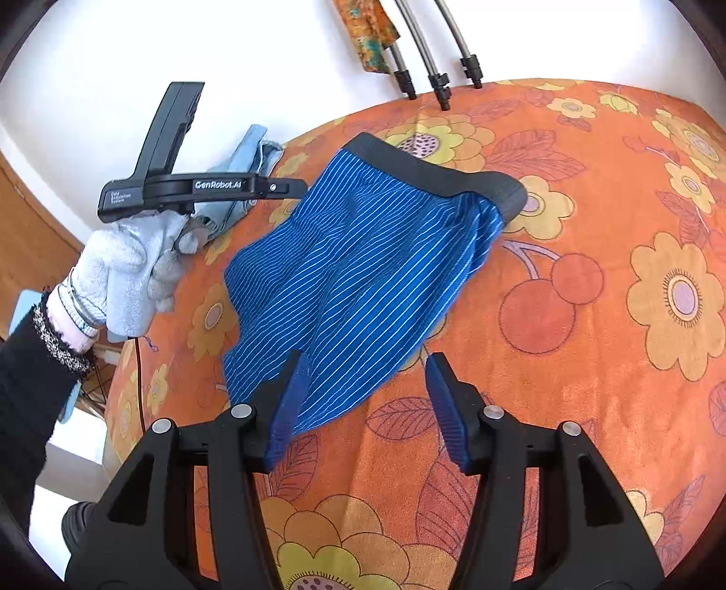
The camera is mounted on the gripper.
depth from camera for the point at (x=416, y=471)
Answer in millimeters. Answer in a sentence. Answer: The point at (x=416, y=471) has a depth from the camera of 122 millimeters.
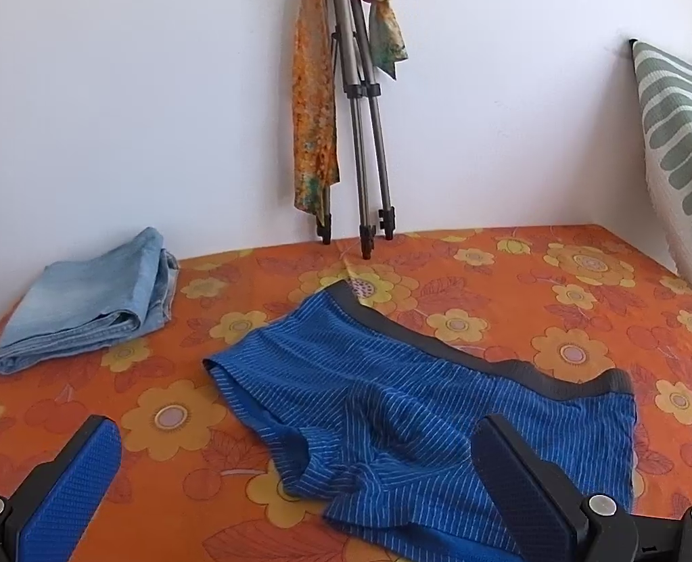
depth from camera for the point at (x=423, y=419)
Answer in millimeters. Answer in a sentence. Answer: The point at (x=423, y=419) has a depth from the camera of 304 millimeters.
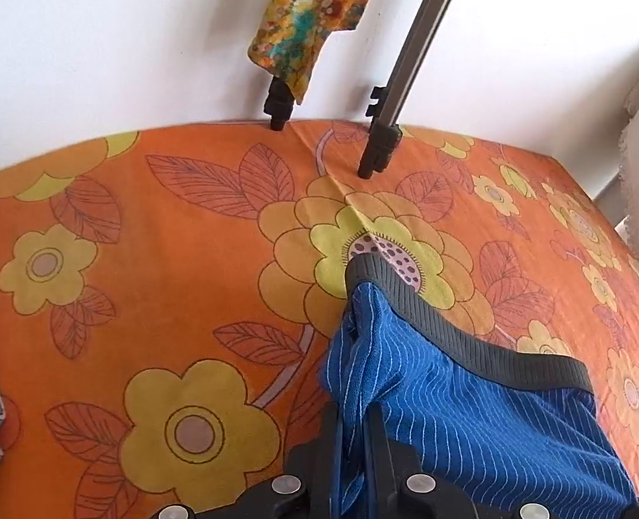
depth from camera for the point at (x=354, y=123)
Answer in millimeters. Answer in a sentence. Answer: The point at (x=354, y=123) has a depth from the camera of 366 millimeters.
